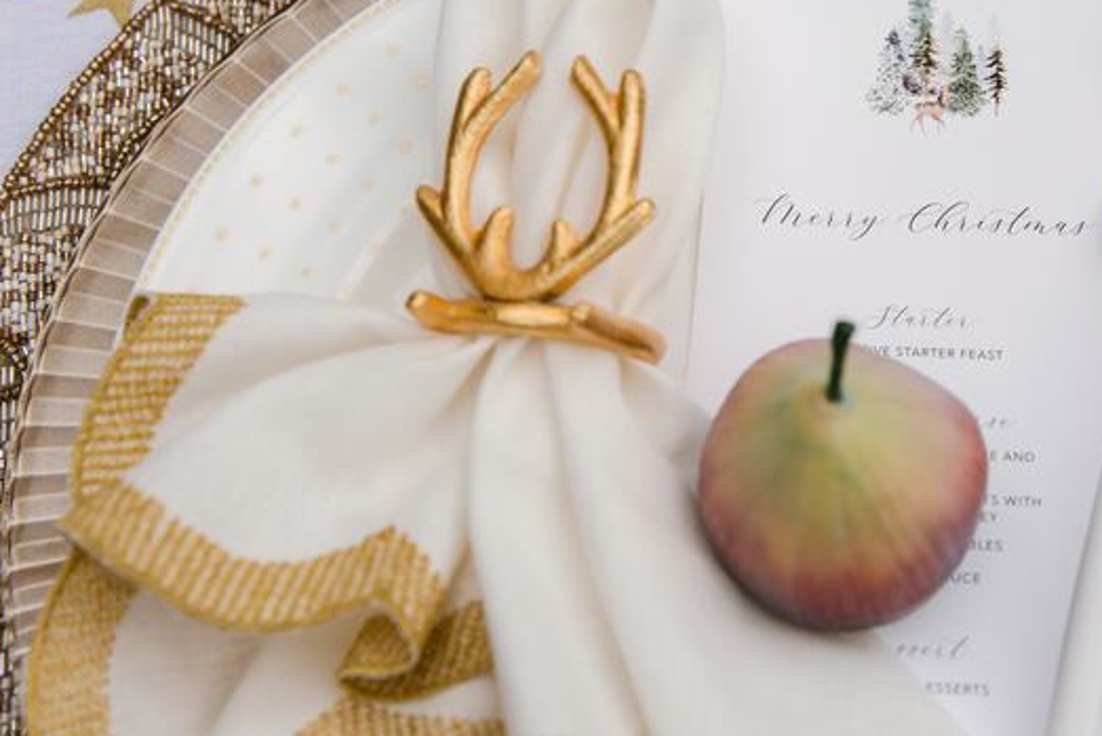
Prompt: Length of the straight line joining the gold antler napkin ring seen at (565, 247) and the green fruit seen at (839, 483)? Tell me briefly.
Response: Straight line: 7.5 cm.

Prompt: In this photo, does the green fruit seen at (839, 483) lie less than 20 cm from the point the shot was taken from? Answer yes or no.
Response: no

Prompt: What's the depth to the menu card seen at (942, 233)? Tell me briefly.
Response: Somewhere near 41.0 cm.

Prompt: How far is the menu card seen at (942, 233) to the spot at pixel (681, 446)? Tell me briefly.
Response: Roughly 7.2 cm.

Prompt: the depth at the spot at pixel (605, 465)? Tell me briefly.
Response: Approximately 36.8 cm.

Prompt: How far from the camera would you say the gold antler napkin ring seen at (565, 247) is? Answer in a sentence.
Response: The gold antler napkin ring seen at (565, 247) sits about 37.8 cm away.

